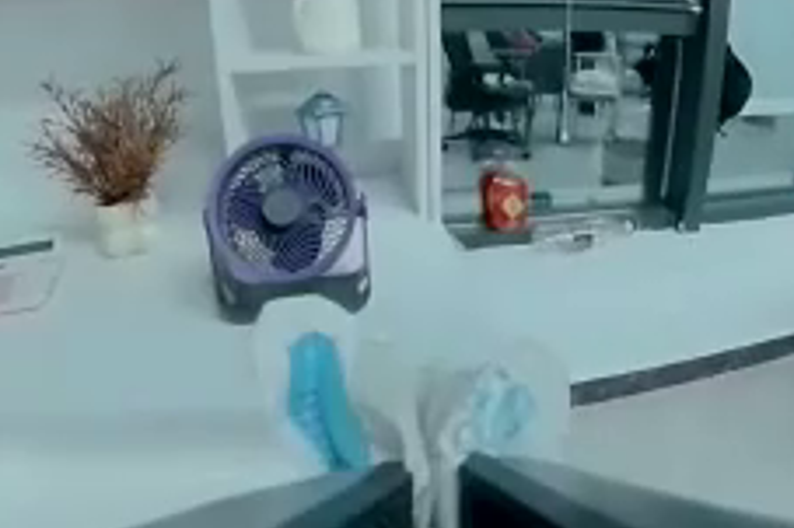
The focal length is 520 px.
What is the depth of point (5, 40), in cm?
82.9
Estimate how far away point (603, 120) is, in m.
1.568
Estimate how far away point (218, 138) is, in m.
0.957
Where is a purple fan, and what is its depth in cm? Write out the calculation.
Location: (281, 218)
Edges: (208, 232), (361, 216)
Size in pixels = sqrt((361 - 208)^2 + (232 - 216)^2) = 154 px
Physical size ≈ 15.5 cm
Depth = focal length * physical size / size in pixels = 520 * 15.5 / 154 = 52.3 cm
